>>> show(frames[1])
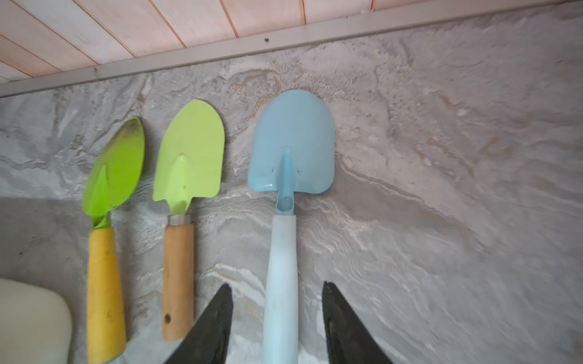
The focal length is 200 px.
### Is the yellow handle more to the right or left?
Left.

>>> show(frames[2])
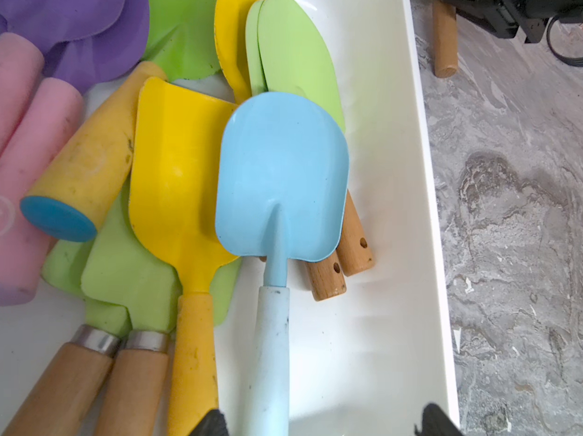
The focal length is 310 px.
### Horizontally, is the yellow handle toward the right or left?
Left.

